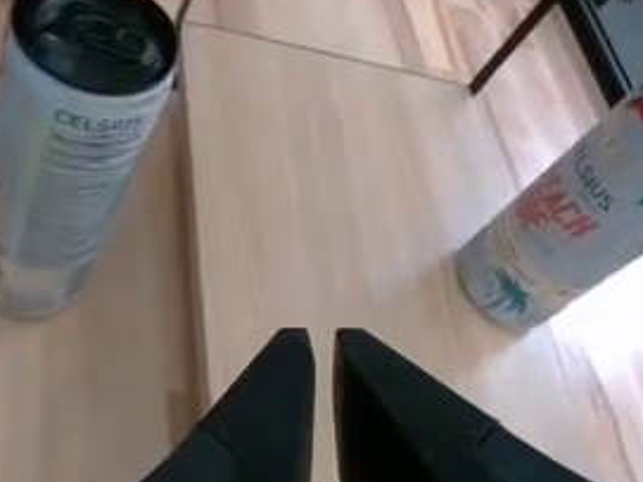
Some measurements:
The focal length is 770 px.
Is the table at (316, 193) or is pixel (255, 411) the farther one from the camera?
the table at (316, 193)

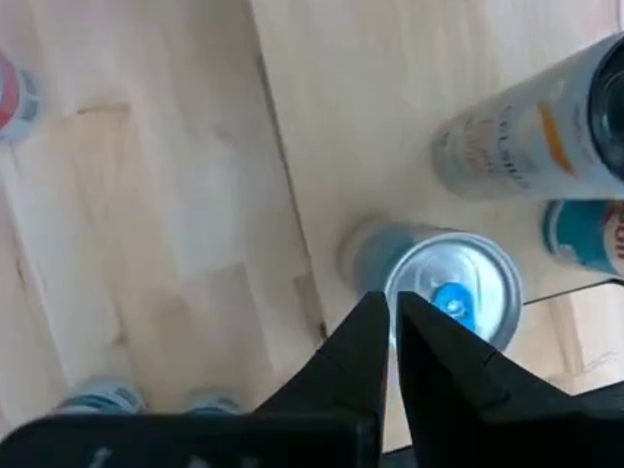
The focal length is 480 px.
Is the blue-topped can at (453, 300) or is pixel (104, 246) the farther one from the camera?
pixel (104, 246)

